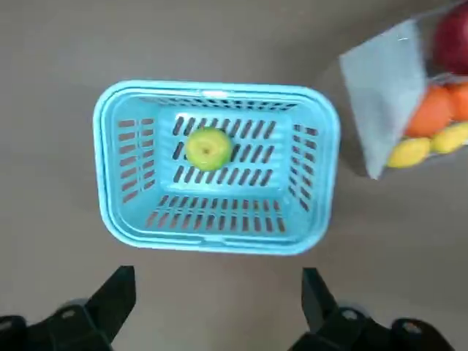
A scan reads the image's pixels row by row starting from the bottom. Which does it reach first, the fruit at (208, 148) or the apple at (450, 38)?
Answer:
the fruit
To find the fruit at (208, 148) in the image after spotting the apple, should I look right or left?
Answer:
left
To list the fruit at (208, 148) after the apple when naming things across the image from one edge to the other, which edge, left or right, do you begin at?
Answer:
right
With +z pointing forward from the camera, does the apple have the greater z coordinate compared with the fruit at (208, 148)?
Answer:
no
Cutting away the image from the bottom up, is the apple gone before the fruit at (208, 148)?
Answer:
no
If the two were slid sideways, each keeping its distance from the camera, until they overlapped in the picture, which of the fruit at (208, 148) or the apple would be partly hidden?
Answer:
the fruit
